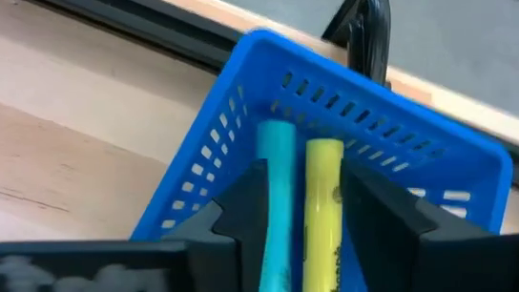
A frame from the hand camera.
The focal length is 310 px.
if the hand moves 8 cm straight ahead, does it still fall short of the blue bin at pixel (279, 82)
no
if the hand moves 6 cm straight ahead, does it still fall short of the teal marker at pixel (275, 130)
no
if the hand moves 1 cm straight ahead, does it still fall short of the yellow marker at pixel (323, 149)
yes
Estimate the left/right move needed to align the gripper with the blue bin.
left: 1 cm
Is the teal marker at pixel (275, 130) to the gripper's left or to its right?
left
